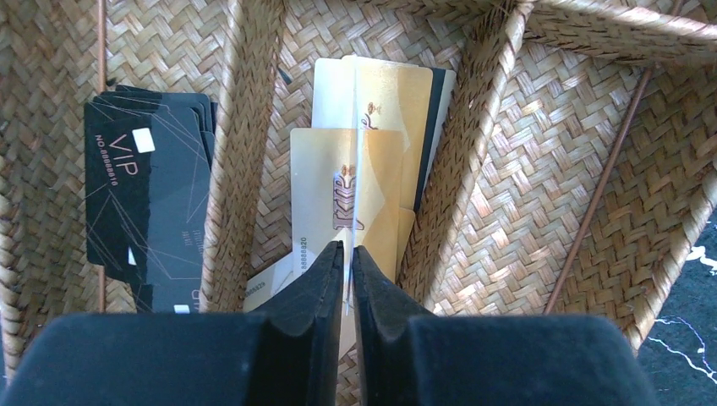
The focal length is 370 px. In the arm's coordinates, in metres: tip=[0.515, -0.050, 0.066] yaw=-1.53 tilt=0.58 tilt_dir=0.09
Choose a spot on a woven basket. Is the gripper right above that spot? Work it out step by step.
Woven basket: at (544, 92)
Going straight down, the gripper lands at: (349, 220)
Offset right in the picture ≈ 0.090 m
Offset up in the picture ≈ 0.061 m
Picture right, in the arm's axes = (cos(yaw), sin(yaw)) = (cos(-1.53), sin(-1.53)) = (0.041, -0.999)
Picture up, in the arm's axes = (-sin(yaw), cos(yaw)) = (0.999, 0.041)
Move = offset right × picture right + offset up × picture up = 0.090 × (0.041, -0.999) + 0.061 × (0.999, 0.041) = (0.065, -0.087) m
Goal = tip + move = (0.515, -0.050) + (0.065, -0.087) = (0.580, -0.137) m
Length of the move = √(0.065² + (-0.087)²) = 0.109 m
Lined up (within 0.02 m)? 0.109 ≥ 0.02, so no
